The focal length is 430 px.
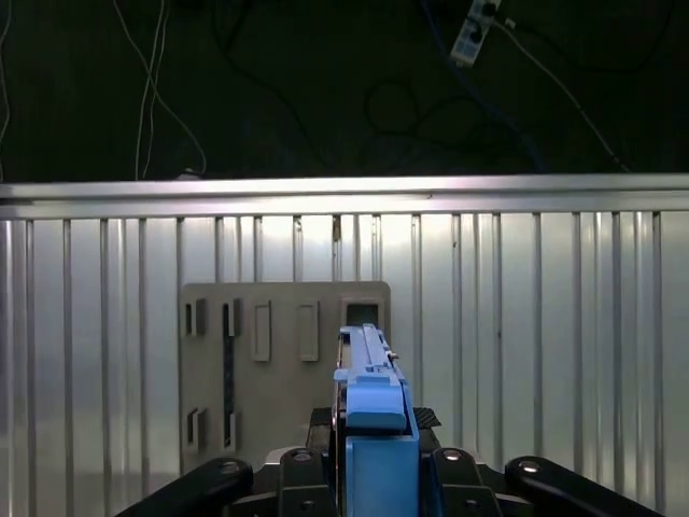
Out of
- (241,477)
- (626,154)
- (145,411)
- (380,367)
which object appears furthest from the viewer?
(626,154)

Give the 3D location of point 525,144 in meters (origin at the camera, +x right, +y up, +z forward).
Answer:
(0.549, 0.352, 1.266)

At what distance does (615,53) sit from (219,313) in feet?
4.691

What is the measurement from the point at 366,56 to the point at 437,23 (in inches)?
9.22

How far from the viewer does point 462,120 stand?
1.269 metres

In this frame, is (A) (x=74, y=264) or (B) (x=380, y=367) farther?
(A) (x=74, y=264)

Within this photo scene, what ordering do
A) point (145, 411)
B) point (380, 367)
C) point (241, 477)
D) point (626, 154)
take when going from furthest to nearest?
point (626, 154) > point (145, 411) > point (380, 367) > point (241, 477)

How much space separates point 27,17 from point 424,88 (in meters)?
1.244

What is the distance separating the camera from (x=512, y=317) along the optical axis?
0.428 metres

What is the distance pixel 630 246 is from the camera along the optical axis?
1.394ft

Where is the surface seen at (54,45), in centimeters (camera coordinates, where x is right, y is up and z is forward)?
(-88.8, 67.2, 130.6)

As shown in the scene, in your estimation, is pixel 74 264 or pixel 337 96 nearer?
pixel 74 264

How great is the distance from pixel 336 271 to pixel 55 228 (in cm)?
29.3

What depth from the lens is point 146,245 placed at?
43.7cm

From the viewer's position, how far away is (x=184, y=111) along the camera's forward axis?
1289 mm

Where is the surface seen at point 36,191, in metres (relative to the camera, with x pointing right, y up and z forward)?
(-0.317, 0.075, 0.438)

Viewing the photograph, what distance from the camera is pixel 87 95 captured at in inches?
51.16

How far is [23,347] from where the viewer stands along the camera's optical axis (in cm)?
43.7

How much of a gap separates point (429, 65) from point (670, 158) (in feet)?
2.528

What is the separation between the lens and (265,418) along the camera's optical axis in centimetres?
42.4

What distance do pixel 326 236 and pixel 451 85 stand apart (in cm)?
103.5

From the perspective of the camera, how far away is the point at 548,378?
16.74 inches

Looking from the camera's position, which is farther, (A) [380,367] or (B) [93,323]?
(B) [93,323]
